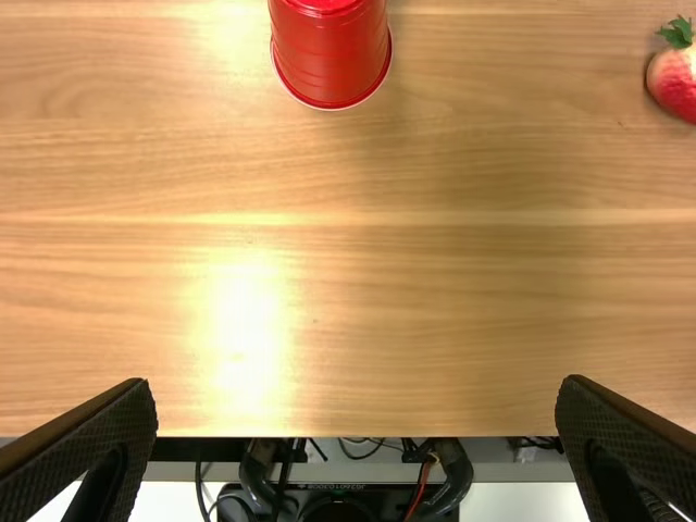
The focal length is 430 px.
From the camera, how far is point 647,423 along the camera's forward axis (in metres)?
0.06

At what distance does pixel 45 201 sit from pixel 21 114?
0.07 metres

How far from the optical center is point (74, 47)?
0.33 m

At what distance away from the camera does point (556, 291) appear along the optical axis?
345mm

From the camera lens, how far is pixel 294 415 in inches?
13.67

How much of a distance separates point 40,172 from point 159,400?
0.675ft

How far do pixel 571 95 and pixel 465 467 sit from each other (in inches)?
12.40

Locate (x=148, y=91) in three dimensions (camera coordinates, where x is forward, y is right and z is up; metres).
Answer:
(0.333, -0.160, 0.132)

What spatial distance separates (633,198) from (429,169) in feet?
0.55

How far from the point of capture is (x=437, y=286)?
34.4cm

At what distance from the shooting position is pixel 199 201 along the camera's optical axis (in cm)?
33.8

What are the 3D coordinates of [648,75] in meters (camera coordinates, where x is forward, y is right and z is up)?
(0.329, 0.232, 0.144)

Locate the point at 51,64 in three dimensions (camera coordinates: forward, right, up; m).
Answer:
(0.330, -0.235, 0.153)

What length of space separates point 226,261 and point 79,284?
0.395 feet

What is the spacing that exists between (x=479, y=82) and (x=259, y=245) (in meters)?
0.22

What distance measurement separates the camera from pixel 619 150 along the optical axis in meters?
0.34

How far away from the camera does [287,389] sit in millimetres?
346

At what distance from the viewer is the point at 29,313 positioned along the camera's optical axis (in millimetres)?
340
